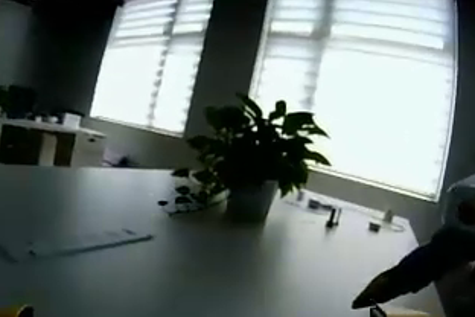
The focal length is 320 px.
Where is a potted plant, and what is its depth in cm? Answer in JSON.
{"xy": [255, 156], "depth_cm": 89.4}
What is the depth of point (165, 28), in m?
3.546
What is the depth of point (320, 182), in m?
2.404
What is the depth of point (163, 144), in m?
3.431
